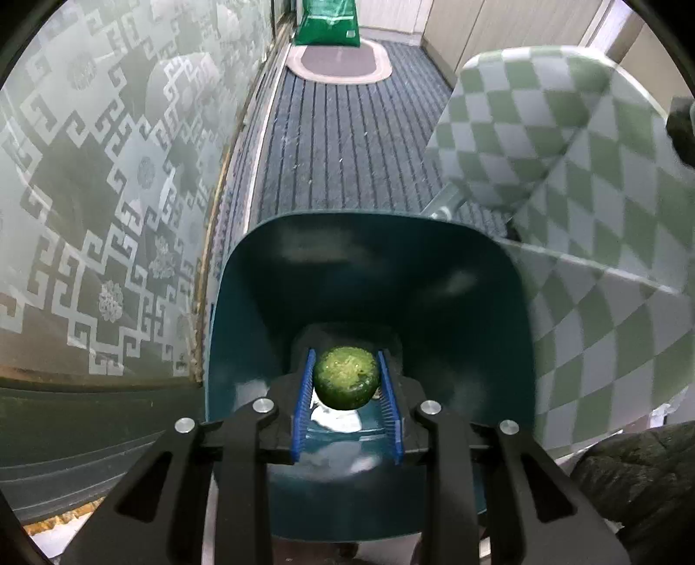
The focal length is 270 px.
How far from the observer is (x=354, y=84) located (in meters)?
0.651

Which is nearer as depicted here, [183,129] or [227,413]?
[227,413]

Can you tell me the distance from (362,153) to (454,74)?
22.99 inches

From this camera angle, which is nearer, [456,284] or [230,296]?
[230,296]

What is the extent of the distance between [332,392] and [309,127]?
645 millimetres

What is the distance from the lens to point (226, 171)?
1.159 feet

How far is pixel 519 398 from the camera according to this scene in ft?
0.534

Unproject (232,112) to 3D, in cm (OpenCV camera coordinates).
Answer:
(-18.9, -29.5, 34.8)

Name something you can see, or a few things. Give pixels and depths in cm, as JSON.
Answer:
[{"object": "teal bin", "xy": [243, 304], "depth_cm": 19.1}]

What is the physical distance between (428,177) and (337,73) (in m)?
0.512

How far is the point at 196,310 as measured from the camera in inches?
10.94

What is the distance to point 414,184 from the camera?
54.4cm

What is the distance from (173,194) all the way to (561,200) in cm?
34.9

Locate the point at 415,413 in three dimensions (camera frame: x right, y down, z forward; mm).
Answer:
(22, 39, 75)

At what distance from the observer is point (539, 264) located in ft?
0.480

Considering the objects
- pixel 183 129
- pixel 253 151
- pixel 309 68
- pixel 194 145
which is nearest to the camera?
pixel 183 129

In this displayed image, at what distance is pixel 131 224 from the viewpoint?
153 millimetres

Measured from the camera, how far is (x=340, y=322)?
1.305 feet
